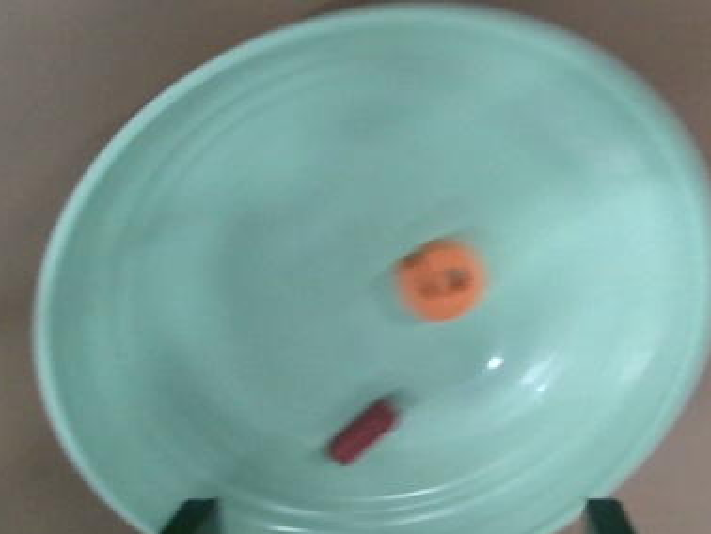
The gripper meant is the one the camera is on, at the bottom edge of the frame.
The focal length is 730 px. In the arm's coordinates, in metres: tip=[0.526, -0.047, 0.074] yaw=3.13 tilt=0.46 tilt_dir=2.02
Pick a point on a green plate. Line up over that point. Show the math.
Green plate: at (219, 262)
Spot straight below the gripper: (363, 335)
Error right in the image ~ -0.039 m
Error up in the image ~ 0.032 m
Image right, in the arm's axes = (cos(yaw), sin(yaw)) = (cos(3.13), sin(3.13)) = (-1.000, 0.012)
Image up, in the arm's axes = (-sin(yaw), cos(yaw)) = (-0.012, -1.000)
Move = error right * image right + error up * image up = -0.039 * (-1.000, 0.012) + 0.032 * (-0.012, -1.000) = (0.039, -0.032) m
New position = tip + move = (0.526, -0.047) + (0.039, -0.032) = (0.565, -0.079) m
Distance to move = sqrt(0.039**2 + (-0.032)**2) = 0.050 m
Lined up before moving (within 0.02 m)? 0.050 >= 0.02, so no
